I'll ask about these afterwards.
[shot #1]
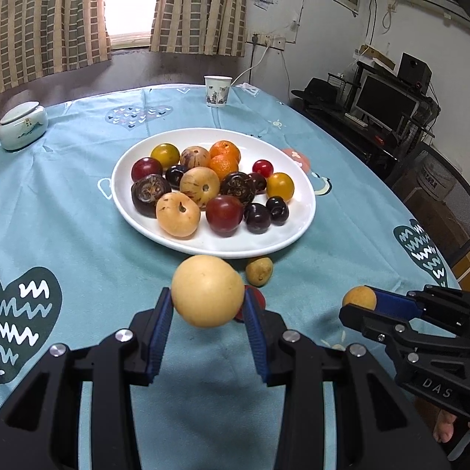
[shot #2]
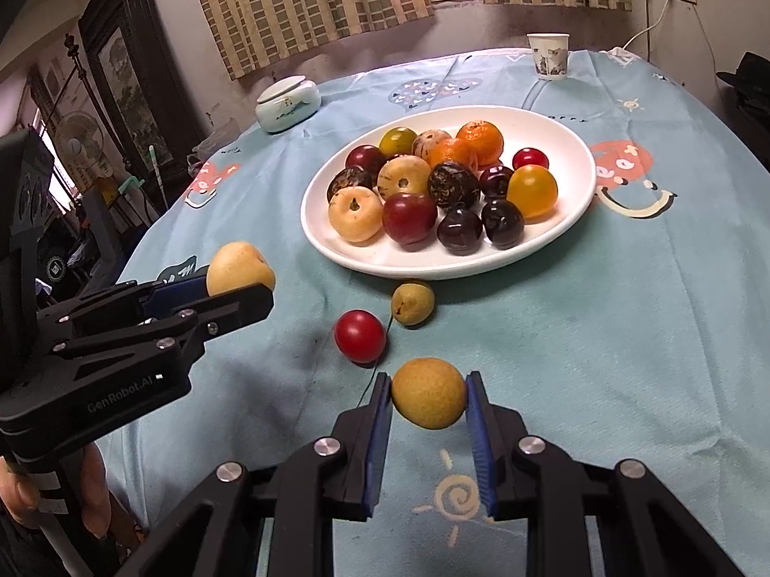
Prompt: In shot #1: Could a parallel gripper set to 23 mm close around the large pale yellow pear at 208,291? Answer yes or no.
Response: No

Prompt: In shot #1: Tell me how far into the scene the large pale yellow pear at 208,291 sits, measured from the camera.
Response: 102 mm

